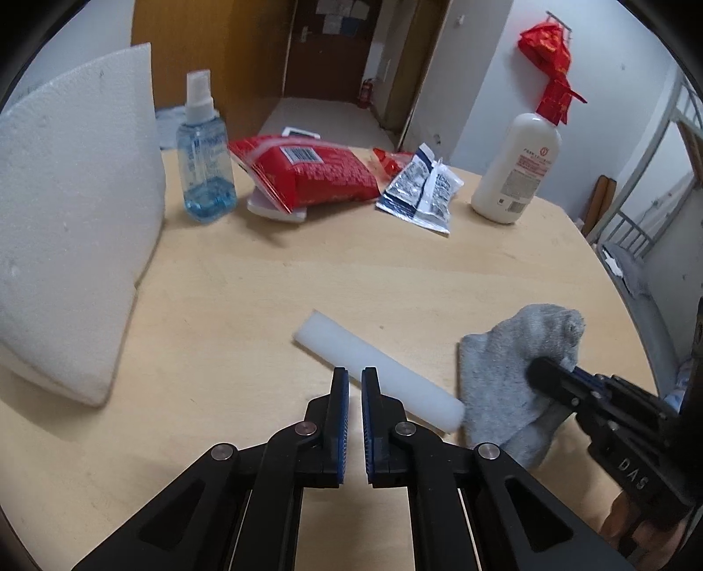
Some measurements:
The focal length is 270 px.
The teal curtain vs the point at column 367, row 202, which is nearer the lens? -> I can't spot any teal curtain.
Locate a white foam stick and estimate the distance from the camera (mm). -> column 400, row 383, 143 mm
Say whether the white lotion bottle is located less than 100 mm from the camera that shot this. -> no
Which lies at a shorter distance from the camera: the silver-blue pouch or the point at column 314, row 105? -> the silver-blue pouch
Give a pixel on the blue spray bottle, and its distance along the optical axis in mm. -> column 204, row 163, 163 mm
